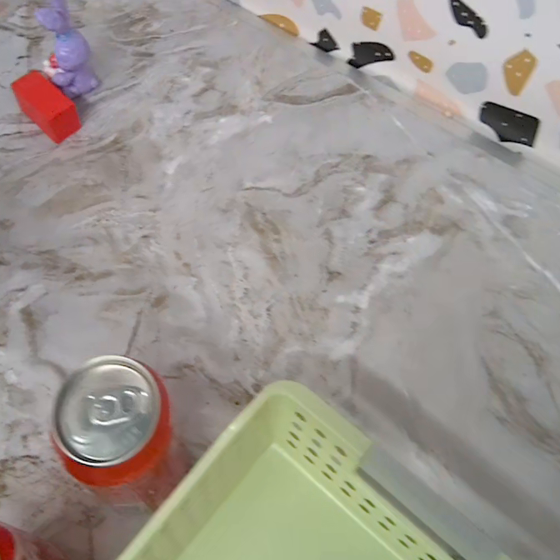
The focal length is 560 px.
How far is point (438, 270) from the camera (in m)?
0.46
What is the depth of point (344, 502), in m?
0.37
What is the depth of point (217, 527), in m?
0.36
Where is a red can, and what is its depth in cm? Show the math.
Pixel: (114, 442)
Edges: (59, 453), (170, 419)
Apparent size = √((170 - 59)² + (453 - 419)²) = 116 px
Real size ≈ 5.6 cm
Depth = focal length × real size / apparent size = 560 × 5.6 / 116 = 27.0 cm
